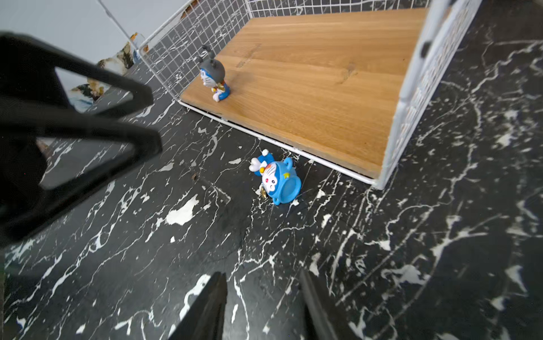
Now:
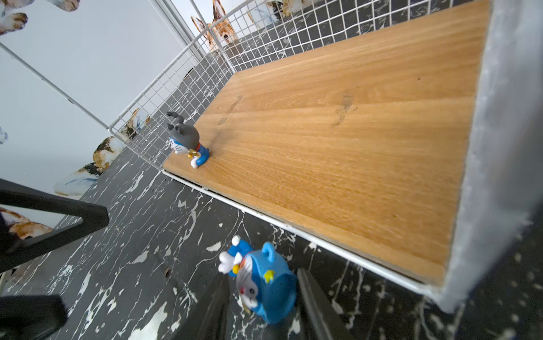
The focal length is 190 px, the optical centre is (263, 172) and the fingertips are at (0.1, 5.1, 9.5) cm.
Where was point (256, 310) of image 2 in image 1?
[273, 193]
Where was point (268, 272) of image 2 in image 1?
[286, 173]
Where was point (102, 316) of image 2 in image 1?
[137, 204]
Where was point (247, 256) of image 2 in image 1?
[273, 162]
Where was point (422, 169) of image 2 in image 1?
[388, 118]
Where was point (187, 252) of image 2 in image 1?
[211, 164]
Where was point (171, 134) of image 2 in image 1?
[203, 66]
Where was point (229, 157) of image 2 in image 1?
[249, 96]
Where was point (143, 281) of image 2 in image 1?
[173, 182]
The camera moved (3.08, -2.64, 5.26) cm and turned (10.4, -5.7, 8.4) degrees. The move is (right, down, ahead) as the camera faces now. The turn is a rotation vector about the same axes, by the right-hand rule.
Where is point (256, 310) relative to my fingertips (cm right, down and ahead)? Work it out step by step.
Same point in image 1: (273, 193)
Lens distortion: small, but non-square pixels can throw off triangulation
Depth ≈ 8.5 cm
Right of the camera ≈ -0.3 cm
Down from the camera ≈ 5.8 cm
From the fingertips = (right, down, depth) - fingertips = (-0.3, 5.8, 8.5) - (0.1, 5.1, 9.5) = (-0.4, 0.7, -1.0) cm
Would the fingertips close on that exact spot? yes
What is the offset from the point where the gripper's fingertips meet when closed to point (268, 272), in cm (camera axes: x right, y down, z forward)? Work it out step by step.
Same point in image 1: (286, 173)
Lens distortion: small, but non-square pixels can throw off triangulation
Depth ≈ 8.6 cm
Right of the camera ≈ 0.2 cm
Down from the camera ≈ 4.2 cm
From the fingertips = (right, down, depth) - fingertips = (0.2, 4.2, 8.6) - (0.1, 5.1, 9.5) = (0.1, -0.9, -0.9) cm
Would the fingertips close on that exact spot? maybe
